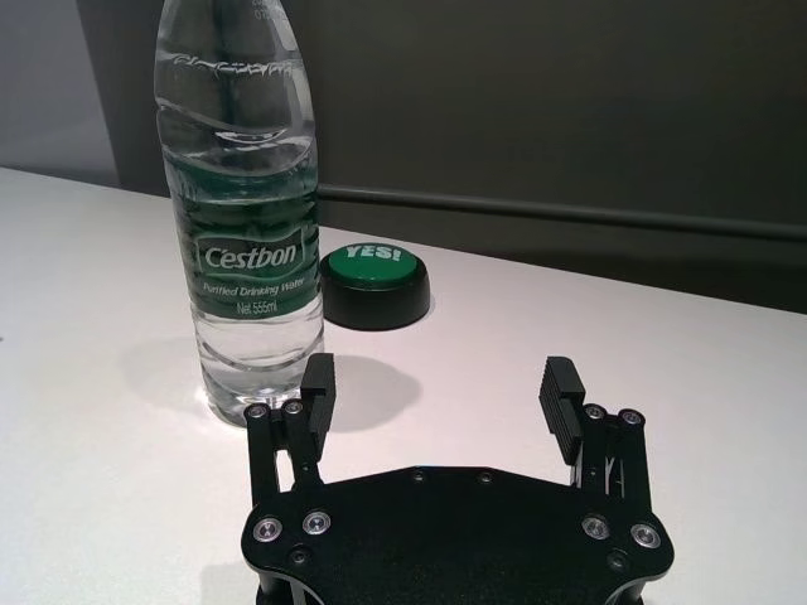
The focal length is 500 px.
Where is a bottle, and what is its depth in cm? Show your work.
Location: (246, 227)
Edges: (174, 216), (316, 202)
Size in pixels = √((316 − 174)² + (216 − 202)²) = 143 px
Actual size ≈ 5.9 cm
Distance from the camera = focal length × actual size ÷ size in pixels = 500 × 5.9 ÷ 143 = 20.6 cm
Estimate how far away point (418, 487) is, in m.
0.11
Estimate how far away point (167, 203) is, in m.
0.55
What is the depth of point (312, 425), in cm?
14.4
